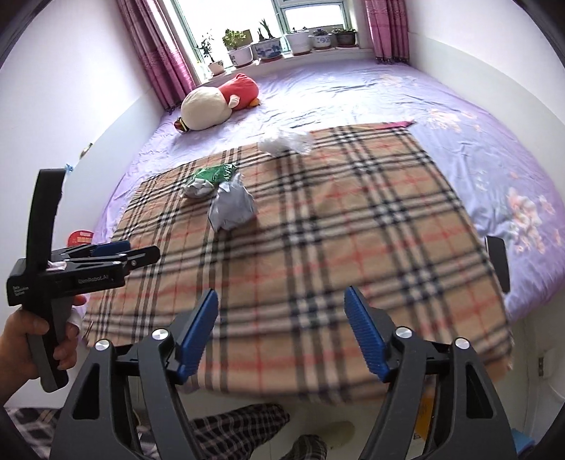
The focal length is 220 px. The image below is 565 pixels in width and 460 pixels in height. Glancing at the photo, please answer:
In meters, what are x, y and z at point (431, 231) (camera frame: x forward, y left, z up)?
(0.192, -0.156, -0.001)

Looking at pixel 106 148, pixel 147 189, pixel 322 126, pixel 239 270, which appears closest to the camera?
pixel 239 270

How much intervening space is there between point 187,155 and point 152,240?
80.9 centimetres

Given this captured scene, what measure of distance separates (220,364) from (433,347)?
0.569 feet

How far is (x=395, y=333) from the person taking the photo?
0.07 m

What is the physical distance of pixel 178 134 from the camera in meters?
1.21

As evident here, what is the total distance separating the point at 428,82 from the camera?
0.96 m

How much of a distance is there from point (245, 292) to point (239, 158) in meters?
0.25

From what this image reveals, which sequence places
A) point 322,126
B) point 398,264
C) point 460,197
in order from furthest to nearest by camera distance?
point 322,126 → point 460,197 → point 398,264

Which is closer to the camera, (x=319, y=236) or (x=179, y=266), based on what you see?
(x=319, y=236)

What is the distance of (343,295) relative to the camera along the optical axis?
0.597 feet

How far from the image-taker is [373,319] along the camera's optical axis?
8.5cm

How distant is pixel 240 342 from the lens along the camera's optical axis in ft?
0.58

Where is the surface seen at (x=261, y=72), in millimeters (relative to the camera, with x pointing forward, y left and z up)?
(1453, 174, 1293)

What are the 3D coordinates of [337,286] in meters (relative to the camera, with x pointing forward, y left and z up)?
(0.189, -0.050, -0.050)

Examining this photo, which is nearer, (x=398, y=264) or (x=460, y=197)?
(x=398, y=264)

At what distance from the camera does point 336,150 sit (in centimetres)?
31.2

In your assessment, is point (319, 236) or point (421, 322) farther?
point (319, 236)

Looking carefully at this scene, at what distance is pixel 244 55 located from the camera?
134.2 cm

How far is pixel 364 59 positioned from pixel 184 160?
1.62 metres

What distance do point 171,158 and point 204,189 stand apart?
0.86 metres

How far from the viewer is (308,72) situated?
1342 millimetres

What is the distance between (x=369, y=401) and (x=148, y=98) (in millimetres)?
2004
